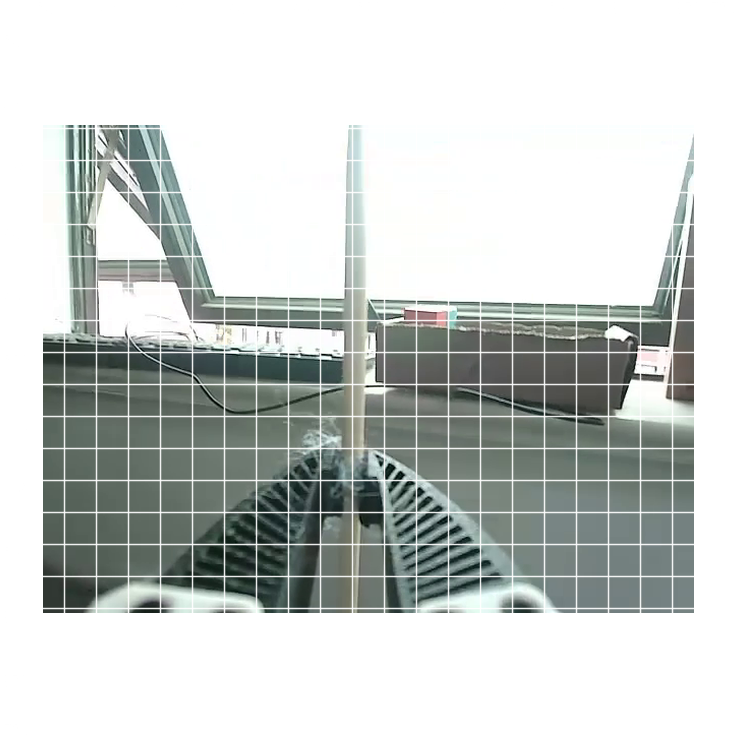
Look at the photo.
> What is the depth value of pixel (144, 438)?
~490 millimetres.
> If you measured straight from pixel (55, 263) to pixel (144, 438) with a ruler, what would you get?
~328 millimetres.
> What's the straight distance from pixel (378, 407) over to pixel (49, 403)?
~406 millimetres.
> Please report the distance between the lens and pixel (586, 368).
~306 millimetres.
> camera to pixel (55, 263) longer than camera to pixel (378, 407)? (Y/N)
Y.
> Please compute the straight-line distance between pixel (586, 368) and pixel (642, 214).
~416 millimetres.
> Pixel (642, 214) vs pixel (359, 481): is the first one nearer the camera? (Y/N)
N.
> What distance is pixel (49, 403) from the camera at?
~523 millimetres.
